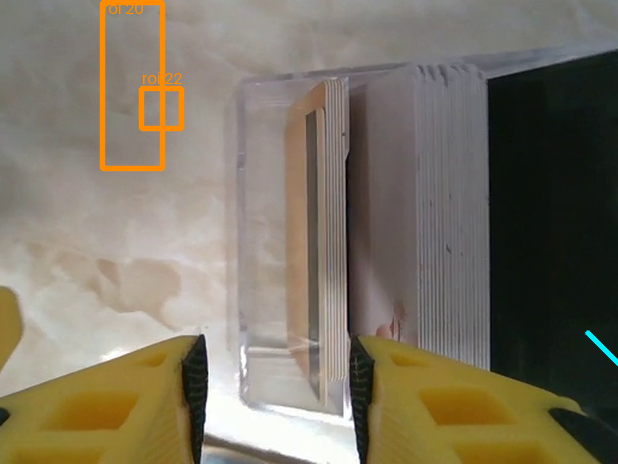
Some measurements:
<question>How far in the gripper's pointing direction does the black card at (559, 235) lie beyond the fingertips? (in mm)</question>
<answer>34 mm</answer>
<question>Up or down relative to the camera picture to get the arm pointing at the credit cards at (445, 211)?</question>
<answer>up</answer>
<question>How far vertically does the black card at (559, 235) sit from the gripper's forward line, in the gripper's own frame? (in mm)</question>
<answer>up by 7 mm</answer>
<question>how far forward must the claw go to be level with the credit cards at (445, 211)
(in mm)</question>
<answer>35 mm</answer>
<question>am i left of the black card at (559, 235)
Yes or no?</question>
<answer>yes</answer>
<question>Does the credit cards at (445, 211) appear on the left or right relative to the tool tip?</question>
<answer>right</answer>
